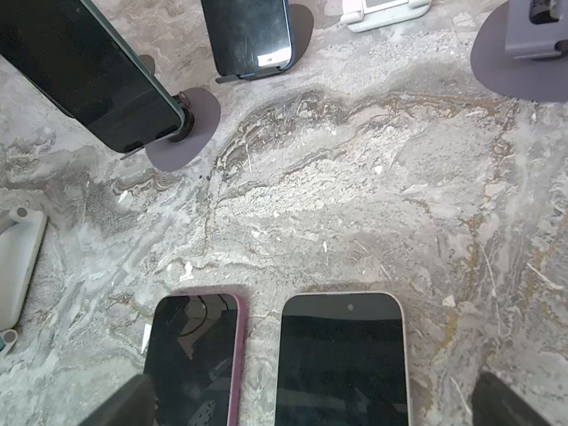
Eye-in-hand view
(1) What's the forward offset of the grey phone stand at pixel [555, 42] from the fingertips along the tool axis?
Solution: 11.5 cm
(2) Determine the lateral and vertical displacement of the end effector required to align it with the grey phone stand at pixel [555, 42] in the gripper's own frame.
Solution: 12.3 cm to the right, 8.1 cm up
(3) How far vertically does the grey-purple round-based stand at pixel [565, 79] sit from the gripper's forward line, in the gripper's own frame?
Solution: 6.2 cm up
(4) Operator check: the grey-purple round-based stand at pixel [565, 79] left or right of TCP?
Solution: Right
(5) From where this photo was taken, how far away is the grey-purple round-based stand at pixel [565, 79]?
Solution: 19.1 cm
